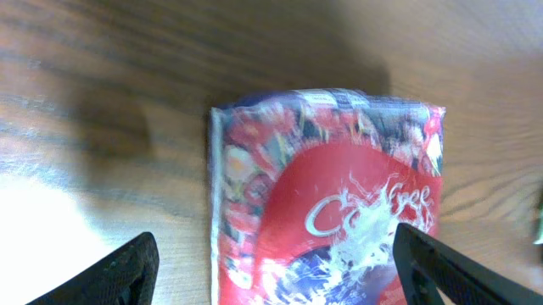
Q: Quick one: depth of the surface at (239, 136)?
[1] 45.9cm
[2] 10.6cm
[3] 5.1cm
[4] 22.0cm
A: [2] 10.6cm
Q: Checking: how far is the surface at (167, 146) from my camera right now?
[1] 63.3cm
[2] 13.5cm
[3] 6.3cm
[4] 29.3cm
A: [2] 13.5cm
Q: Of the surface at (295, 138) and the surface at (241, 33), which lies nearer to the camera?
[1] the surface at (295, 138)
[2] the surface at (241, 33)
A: [1] the surface at (295, 138)
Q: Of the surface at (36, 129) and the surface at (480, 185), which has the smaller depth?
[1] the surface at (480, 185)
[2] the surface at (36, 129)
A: [2] the surface at (36, 129)
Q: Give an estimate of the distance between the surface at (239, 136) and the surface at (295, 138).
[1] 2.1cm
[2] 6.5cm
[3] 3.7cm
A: [1] 2.1cm
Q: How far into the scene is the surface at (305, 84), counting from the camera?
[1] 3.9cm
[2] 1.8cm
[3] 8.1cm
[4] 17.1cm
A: [4] 17.1cm
